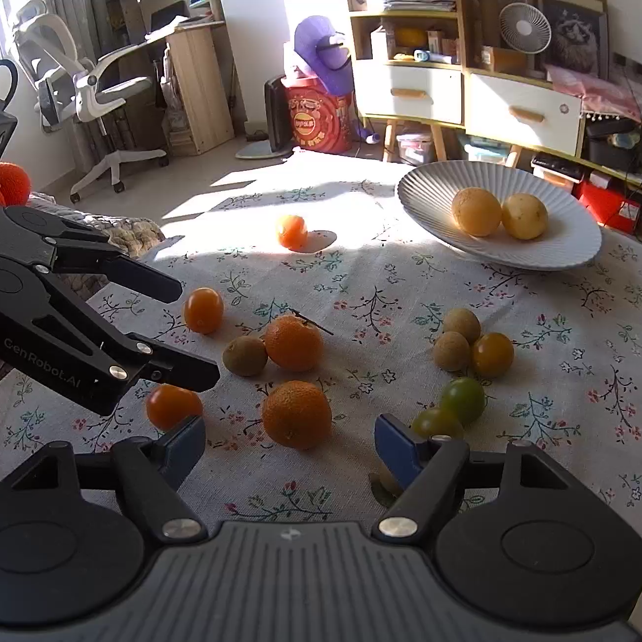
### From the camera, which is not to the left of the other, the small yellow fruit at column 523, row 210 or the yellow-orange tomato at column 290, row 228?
The small yellow fruit

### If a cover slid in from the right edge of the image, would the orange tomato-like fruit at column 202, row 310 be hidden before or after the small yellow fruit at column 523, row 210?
After

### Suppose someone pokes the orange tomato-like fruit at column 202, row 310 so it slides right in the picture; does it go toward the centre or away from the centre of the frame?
Toward the centre

